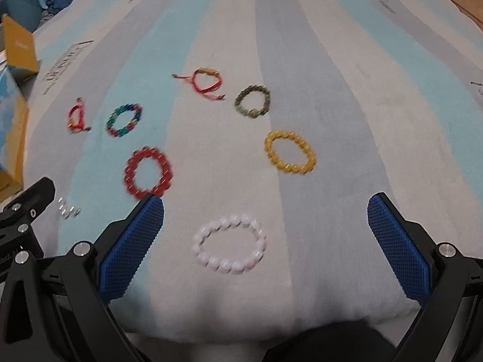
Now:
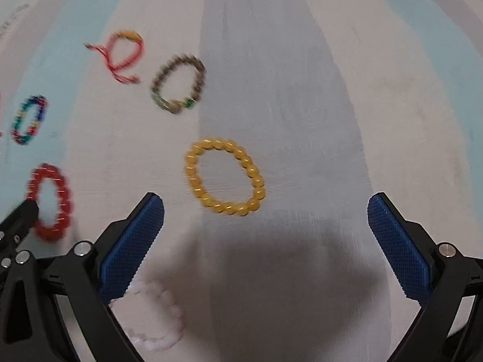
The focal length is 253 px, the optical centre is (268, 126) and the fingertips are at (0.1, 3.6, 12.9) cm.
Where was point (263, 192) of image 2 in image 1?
[315, 160]
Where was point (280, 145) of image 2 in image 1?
[322, 134]
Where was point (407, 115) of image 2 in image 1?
[401, 118]
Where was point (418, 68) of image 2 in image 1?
[408, 91]
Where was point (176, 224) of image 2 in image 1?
[259, 180]
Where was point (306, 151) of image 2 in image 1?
[338, 137]
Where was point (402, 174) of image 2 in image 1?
[402, 151]
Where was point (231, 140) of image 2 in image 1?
[292, 131]
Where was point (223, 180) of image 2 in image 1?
[289, 153]
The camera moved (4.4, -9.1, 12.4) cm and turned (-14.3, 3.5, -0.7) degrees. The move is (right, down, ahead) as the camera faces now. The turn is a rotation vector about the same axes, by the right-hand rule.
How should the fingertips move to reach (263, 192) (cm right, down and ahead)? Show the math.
Same point in image 1: (315, 160)
Lens distortion: small
With the camera's turn undone = (315, 160) rotated by (14.3, -3.5, 0.7) degrees = (299, 97)
Disparity in y = 97 - 192 = -95 px
Pixels from centre = 97 - 126 = -29 px
Depth = (focal length * move down - pixels from centre * move ahead) / disparity = (253 * (-9.1) - (-29) * 12.4) / (-95) = (-2302.3 - (-359.6)) / (-95) = -1942.7 / (-95) = 20.4 cm
Right of the camera ≈ -0.4 cm
Down from the camera ≈ 5.5 cm
From the fingertips = (right, down, depth) - fingertips = (-0.4, 5.5, 20.4) - (0.1, 3.6, 12.9) = (-0.5, 1.9, 7.5) cm
Between the fingers? no
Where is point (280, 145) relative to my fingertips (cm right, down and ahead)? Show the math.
Same point in image 1: (322, 134)
Lens distortion: small
With the camera's turn undone = (322, 134) rotated by (14.3, -3.5, 0.7) degrees = (307, 71)
Disparity in y = 71 - 145 = -74 px
Pixels from centre = 71 - 126 = -55 px
Depth = (focal length * move down - pixels from centre * move ahead) / disparity = (253 * (-9.1) - (-55) * 12.4) / (-74) = (-2302.3 - (-682)) / (-74) = -1620.3 / (-74) = 21.9 cm
Right of the camera = (x - centre x) * depth / focal length = (280 - 268) * 21.9 / 253 = 1.0 cm
Down from the camera = (y - centre y) * depth / focal length = (145 - 126) * 21.9 / 253 = 1.6 cm
From the fingertips = (right, down, depth) - fingertips = (1.0, 1.6, 21.9) - (0.1, 3.6, 12.9) = (0.9, -2.0, 9.0) cm
Between the fingers? no
